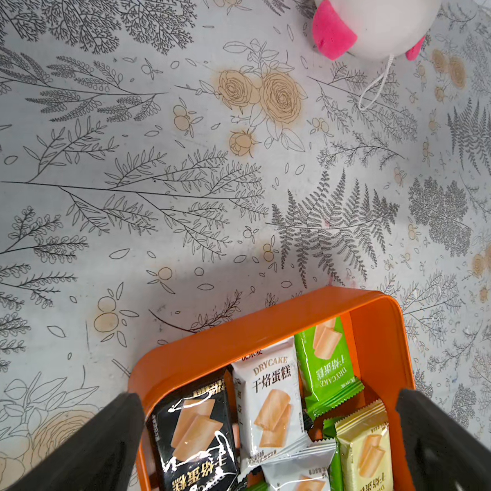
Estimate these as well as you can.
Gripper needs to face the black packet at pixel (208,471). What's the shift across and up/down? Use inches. left 1.3, down 3.5
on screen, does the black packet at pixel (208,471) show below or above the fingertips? below
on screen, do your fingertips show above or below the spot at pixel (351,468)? above
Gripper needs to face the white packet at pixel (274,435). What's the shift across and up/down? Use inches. right 0.2, down 3.6
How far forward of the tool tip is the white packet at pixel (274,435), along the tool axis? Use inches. 1.7
